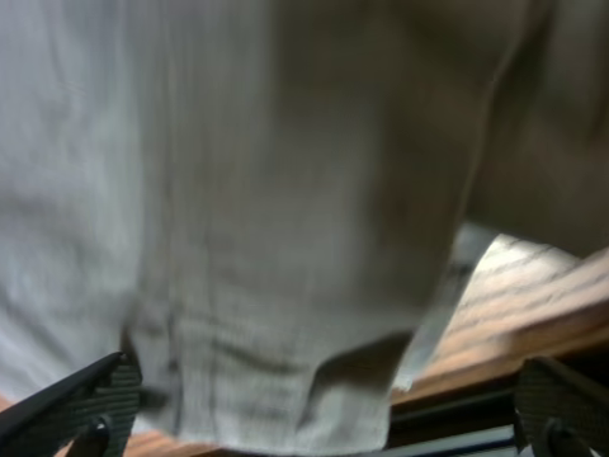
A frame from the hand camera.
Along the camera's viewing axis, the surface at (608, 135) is 9.3 cm out.
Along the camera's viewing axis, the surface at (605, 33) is 8.2 cm out.
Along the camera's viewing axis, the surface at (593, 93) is 8.9 cm out.
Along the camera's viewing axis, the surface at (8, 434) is 6.2 cm out.
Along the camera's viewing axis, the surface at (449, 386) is 13.3 cm out.
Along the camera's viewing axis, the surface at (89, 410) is 7.9 cm out.
